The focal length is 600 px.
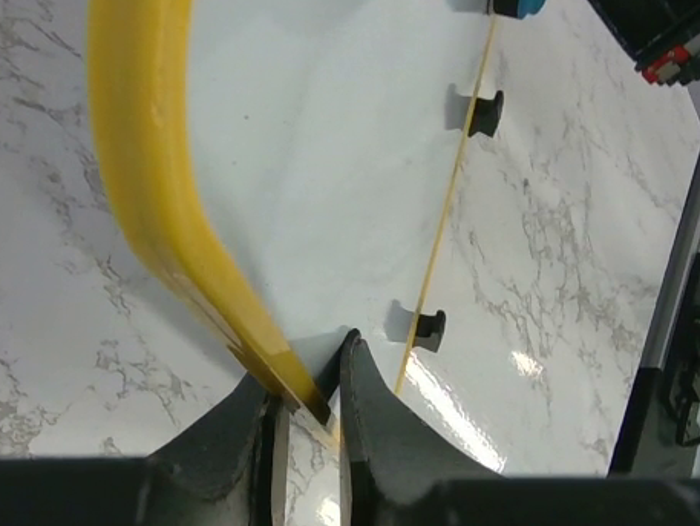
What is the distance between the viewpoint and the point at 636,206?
583 mm

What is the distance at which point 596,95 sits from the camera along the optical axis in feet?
1.774

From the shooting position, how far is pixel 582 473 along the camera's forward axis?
46.7cm

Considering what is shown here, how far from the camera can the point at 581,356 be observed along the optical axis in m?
0.483

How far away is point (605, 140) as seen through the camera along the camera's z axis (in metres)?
0.546

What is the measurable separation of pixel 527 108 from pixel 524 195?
0.068 meters

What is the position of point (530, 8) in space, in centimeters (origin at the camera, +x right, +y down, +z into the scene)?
(9.7, -13.7, 33.2)

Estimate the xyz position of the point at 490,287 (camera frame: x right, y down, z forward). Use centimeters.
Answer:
(9.3, 1.6, 40.5)

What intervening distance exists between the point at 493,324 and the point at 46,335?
282 millimetres

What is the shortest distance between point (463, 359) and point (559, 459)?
140 millimetres

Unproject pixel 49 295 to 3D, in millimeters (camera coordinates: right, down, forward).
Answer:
(-110, 12, 214)

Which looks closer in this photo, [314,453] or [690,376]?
[314,453]

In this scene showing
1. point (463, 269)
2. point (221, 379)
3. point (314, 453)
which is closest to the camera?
point (221, 379)

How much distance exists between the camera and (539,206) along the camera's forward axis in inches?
18.03

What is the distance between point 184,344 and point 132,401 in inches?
1.24

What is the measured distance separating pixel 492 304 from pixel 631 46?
0.176 metres

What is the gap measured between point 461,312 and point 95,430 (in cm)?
23.4

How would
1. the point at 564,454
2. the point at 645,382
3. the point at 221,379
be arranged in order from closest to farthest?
the point at 221,379, the point at 564,454, the point at 645,382

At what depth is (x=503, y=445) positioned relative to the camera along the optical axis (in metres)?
0.401

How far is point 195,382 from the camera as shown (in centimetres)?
25.1

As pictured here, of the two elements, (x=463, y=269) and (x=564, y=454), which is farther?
(x=564, y=454)

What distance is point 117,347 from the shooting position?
0.229 metres

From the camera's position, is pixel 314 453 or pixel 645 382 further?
pixel 645 382
